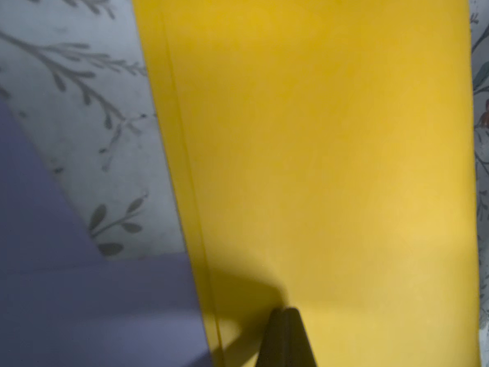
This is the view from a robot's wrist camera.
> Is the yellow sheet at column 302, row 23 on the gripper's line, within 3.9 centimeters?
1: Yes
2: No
2
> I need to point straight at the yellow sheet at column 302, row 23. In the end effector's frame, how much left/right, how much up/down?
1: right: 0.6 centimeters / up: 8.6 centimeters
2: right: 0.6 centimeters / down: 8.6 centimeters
1
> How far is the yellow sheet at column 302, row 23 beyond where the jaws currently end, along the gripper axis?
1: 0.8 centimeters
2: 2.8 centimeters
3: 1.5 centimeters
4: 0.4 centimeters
2
